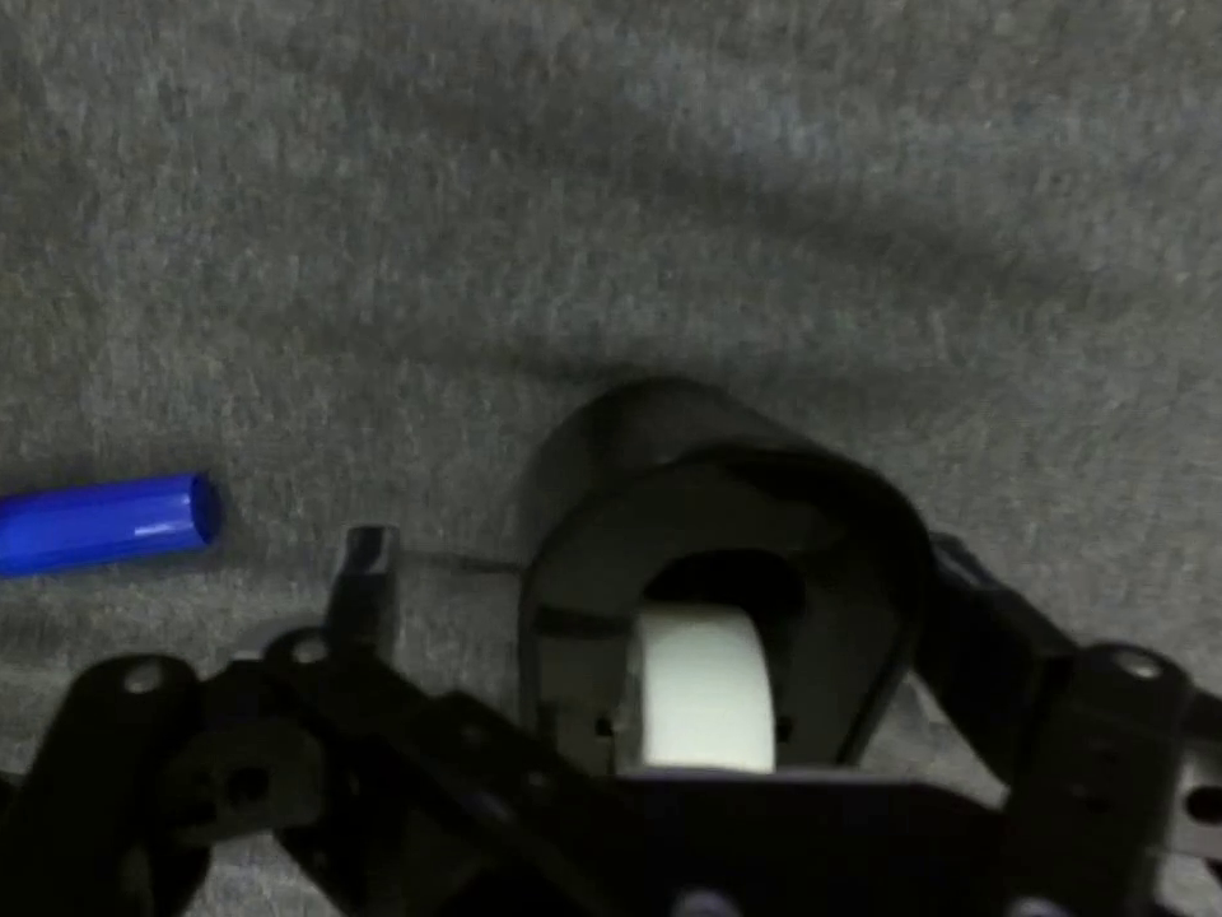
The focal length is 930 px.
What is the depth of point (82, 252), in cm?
19.2
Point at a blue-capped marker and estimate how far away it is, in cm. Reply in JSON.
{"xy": [93, 525], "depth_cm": 20.1}
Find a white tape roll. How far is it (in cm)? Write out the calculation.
Position in the image: (704, 693)
Edges: (638, 687), (770, 687)
Span in pixels = 770 - 638 = 132 px
Real span ≈ 2.1 cm
Depth = focal length * real span / span in pixels = 930 * 2.1 / 132 = 14.8 cm
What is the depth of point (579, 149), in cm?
18.4
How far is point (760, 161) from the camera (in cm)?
18.5
